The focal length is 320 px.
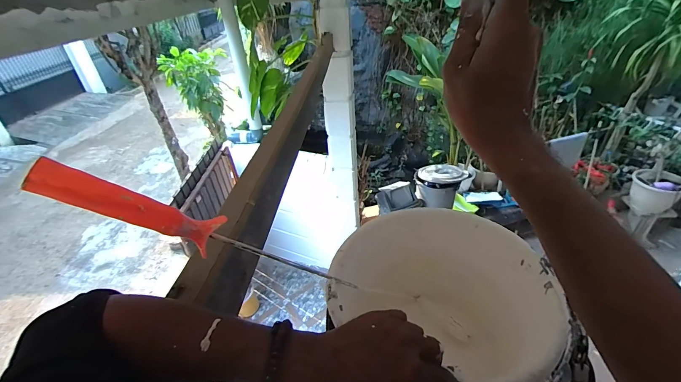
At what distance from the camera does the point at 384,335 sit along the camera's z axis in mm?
295

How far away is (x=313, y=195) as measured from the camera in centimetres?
265.8

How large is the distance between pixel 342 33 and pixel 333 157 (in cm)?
87.7

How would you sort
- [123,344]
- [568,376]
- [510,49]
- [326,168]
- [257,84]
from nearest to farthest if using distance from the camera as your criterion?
[510,49]
[123,344]
[568,376]
[257,84]
[326,168]

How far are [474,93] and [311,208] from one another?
2.47 metres

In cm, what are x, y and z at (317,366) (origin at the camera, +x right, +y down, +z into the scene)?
(-2.0, 15.1, 27.2)

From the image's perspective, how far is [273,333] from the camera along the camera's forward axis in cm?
29.1

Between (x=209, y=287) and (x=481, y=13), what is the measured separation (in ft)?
1.39

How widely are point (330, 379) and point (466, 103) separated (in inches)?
10.06

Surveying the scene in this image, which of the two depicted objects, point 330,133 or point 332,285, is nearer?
point 332,285

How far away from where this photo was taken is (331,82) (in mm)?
2149

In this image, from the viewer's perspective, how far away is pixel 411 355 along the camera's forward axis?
28.3cm

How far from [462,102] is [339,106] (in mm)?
2074

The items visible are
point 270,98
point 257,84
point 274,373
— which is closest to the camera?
point 274,373

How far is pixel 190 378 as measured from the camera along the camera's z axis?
296mm

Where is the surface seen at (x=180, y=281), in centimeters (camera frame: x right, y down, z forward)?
(-21.4, 12.0, 42.1)

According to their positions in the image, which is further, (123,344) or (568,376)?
(568,376)

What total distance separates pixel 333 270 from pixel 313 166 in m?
2.15

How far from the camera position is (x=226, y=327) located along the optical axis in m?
0.30

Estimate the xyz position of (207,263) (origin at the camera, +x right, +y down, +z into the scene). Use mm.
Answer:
(-183, 100, 434)

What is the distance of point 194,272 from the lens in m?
0.42

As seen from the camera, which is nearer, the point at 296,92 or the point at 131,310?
the point at 131,310

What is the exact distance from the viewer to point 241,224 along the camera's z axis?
520mm
